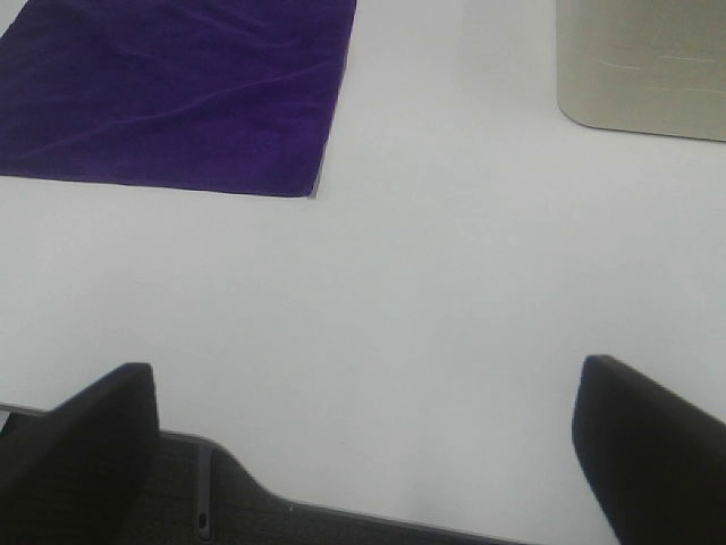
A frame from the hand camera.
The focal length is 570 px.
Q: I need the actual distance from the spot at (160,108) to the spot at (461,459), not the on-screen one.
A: about 37.1 cm
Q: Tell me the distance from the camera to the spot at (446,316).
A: about 38.0 cm
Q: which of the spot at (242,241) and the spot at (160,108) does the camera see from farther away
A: the spot at (160,108)
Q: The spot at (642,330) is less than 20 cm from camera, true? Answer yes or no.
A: no
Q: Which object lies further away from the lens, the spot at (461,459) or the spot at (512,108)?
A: the spot at (512,108)
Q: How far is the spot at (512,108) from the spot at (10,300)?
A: about 41.2 cm
